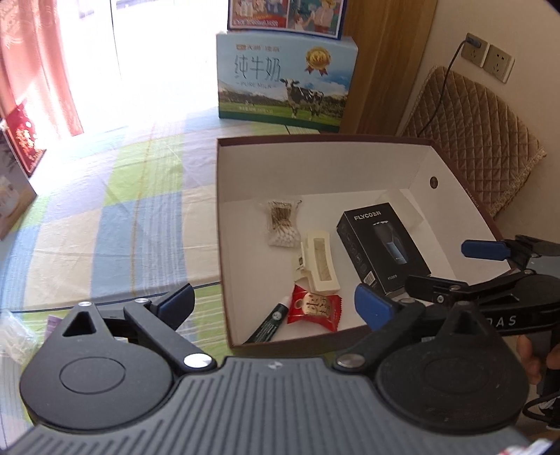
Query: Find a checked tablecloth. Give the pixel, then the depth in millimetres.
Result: 105,216, 369 mm
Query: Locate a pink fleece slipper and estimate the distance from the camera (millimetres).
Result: I can't see the pink fleece slipper here.
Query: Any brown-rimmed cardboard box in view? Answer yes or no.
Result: yes
